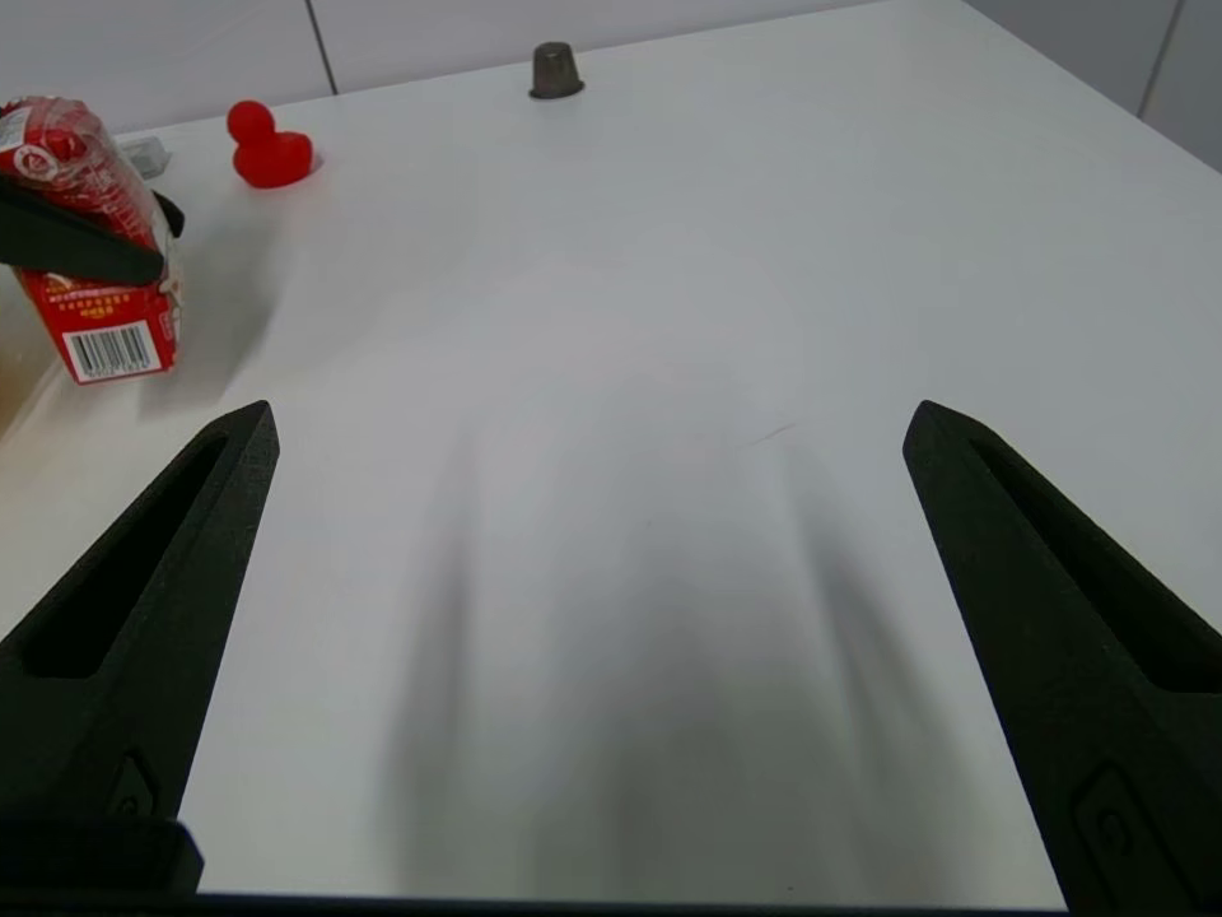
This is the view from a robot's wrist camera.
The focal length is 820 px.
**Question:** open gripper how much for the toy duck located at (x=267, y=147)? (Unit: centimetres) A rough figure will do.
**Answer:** I'd estimate 4 centimetres.

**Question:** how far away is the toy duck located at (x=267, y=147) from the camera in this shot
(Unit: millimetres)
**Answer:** I'd estimate 471 millimetres.

